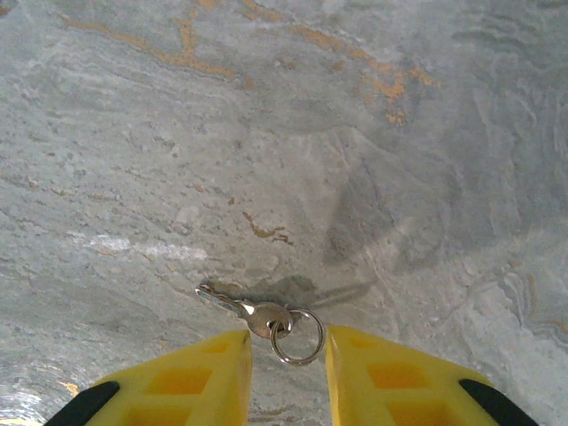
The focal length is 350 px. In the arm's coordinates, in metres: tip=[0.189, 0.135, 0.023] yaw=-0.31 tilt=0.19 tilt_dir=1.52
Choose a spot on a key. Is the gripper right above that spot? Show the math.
Key: at (244, 307)
Spot straight below the gripper: (291, 322)
Gap right in the image ≈ -0.014 m
Gap up in the image ≈ 0.004 m
Image right, in the arm's axes = (cos(yaw), sin(yaw)) = (cos(-0.31), sin(-0.31)) = (0.952, -0.305)
Image up, in the arm's axes = (-sin(yaw), cos(yaw)) = (0.305, 0.952)
Move = gap right * image right + gap up * image up = -0.014 * (0.952, -0.305) + 0.004 * (0.305, 0.952) = (-0.012, 0.008) m
New position = tip + move = (0.189, 0.135) + (-0.012, 0.008) = (0.177, 0.143) m
Distance to move = sqrt((-0.012)^2 + 0.008^2) = 0.014 m
Lined up (within 0.02 m)? 0.014 < 0.02, so yes
